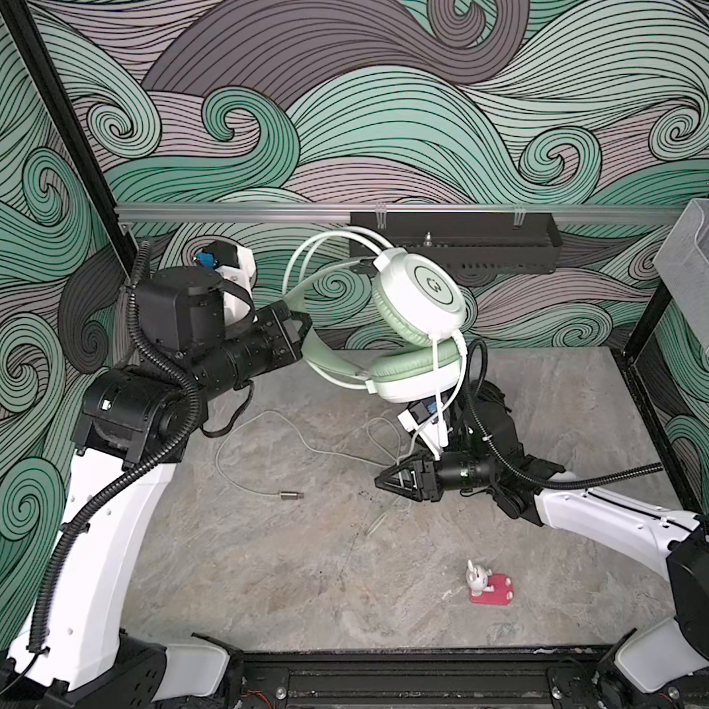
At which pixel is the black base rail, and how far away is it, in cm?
(319, 680), 77.5 cm
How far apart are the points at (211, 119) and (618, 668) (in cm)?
108.3
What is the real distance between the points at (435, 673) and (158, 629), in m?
0.47
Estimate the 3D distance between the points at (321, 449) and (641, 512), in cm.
68.0
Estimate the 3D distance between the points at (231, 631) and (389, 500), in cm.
36.4
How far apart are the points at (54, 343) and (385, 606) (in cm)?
73.3
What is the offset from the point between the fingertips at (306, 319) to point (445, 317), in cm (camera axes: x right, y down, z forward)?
15.8, 1.9, -13.5
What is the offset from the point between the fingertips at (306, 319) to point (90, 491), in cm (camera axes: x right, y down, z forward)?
-13.1, 17.0, -23.4
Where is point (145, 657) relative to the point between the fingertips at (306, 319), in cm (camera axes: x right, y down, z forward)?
-11.6, 33.0, -17.6
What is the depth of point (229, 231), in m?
1.03
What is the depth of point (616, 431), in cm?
109.4
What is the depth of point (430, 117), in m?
0.86
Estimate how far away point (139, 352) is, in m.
0.42
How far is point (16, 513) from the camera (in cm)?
74.8
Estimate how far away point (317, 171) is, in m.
0.94
